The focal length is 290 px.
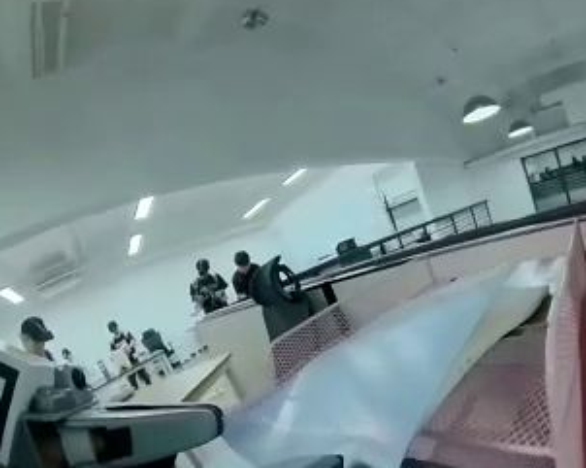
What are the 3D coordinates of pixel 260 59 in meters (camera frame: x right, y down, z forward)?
(-0.414, -1.918, 3.231)

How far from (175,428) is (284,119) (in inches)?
139.38

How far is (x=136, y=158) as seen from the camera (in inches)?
101.80

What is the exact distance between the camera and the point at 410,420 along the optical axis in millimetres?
86

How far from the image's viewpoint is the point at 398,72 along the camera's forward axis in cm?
403.2

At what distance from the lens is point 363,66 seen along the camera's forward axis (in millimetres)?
3873

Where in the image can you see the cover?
[371,367]

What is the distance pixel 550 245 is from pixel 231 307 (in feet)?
5.494

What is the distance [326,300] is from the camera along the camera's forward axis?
1.041 m

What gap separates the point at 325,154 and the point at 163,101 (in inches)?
74.61

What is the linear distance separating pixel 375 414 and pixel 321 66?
415.4 centimetres

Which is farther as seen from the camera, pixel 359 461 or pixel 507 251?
pixel 507 251

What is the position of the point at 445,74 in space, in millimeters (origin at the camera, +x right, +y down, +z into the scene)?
(2190, -2639, 4124)

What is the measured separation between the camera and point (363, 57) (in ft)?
12.160

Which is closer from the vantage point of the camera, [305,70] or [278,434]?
[278,434]

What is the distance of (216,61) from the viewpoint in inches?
118.08

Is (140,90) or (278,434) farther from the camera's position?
(140,90)

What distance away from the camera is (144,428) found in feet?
0.502
